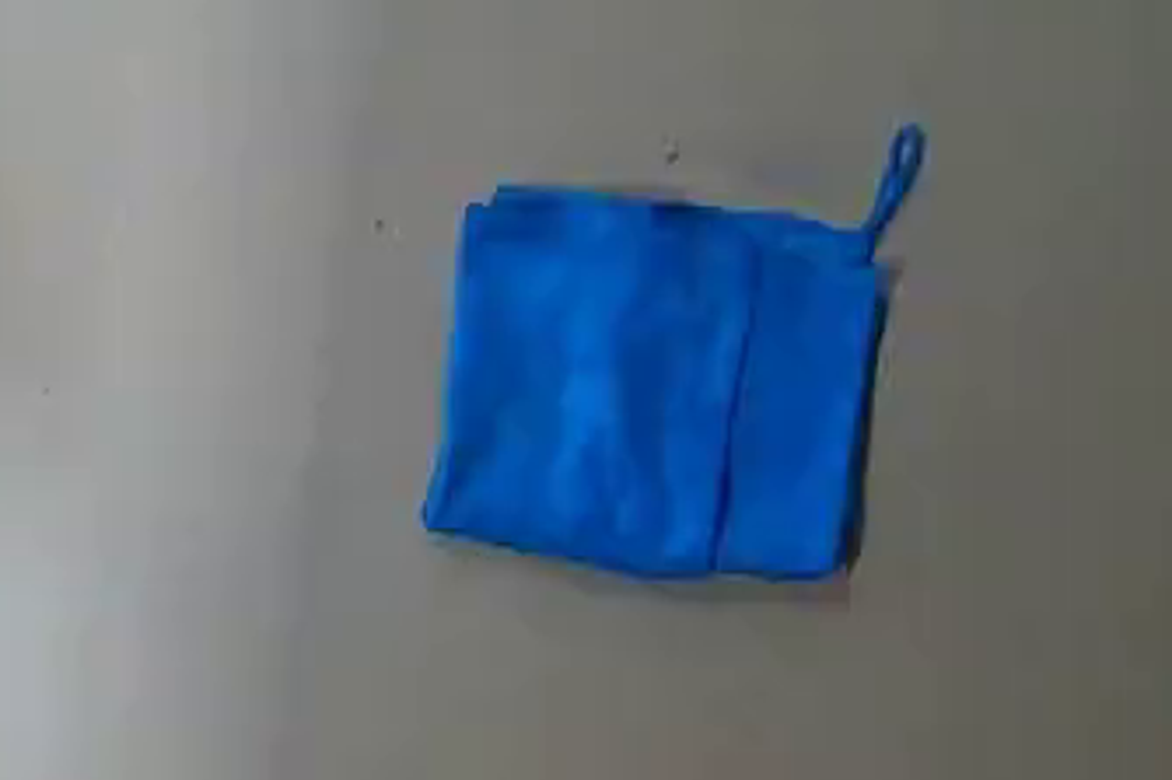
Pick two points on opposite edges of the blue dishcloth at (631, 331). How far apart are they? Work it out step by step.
Real span: about 17.3 cm
Endpoints: (455, 307), (871, 364)
Span in pixels = sqrt((871 - 455)^2 + (364 - 307)^2) = 420 px
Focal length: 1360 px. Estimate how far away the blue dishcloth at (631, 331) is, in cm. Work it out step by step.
Distance from the camera = focal length * real span / span in pixels = 1360 * 17.3 / 420 = 56.0 cm
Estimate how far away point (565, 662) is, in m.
0.581
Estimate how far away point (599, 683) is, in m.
0.582
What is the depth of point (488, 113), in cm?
55.0
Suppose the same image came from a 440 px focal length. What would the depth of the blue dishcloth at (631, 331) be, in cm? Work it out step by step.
Distance from the camera = focal length * real span / span in pixels = 440 * 17.3 / 420 = 18.1 cm
